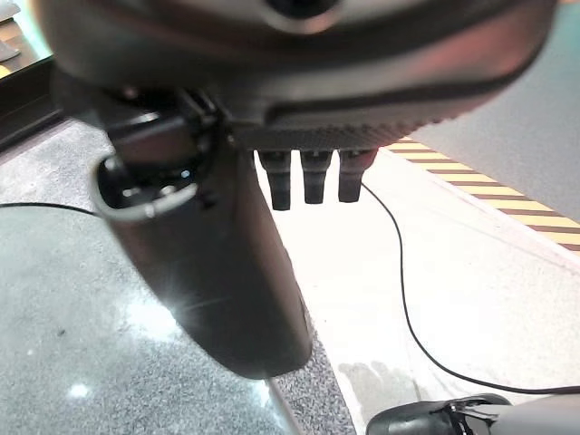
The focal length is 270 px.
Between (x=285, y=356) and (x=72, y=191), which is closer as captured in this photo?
(x=285, y=356)

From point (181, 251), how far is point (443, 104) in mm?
63

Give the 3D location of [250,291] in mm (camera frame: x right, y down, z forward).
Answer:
(-11, 19, 77)

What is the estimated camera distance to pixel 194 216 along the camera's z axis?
5.9cm

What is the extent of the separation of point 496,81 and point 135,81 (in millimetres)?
65

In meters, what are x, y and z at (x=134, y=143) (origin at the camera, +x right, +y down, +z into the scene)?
(-0.029, -0.015, 0.052)

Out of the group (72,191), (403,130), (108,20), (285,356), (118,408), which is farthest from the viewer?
(72,191)

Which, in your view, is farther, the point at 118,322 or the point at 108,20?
the point at 118,322

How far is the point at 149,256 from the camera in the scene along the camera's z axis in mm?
62

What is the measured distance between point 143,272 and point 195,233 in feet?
0.06

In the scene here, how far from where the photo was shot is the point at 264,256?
76mm

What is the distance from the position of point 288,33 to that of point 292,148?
0.085ft

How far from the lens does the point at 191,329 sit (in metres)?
0.08

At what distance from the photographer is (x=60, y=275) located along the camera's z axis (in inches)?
21.47

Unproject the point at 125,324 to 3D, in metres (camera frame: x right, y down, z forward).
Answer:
(-0.274, 0.168, 0.463)

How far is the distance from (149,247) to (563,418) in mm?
321

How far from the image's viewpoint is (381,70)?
0.160 ft

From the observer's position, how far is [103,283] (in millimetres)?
518

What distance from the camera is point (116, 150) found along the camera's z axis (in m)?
0.05

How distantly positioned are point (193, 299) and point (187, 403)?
0.41m

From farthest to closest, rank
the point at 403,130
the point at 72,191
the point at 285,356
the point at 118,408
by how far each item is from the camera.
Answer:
the point at 72,191 > the point at 118,408 > the point at 285,356 > the point at 403,130

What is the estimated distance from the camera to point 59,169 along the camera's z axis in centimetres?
71.1

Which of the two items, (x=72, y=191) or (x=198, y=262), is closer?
(x=198, y=262)
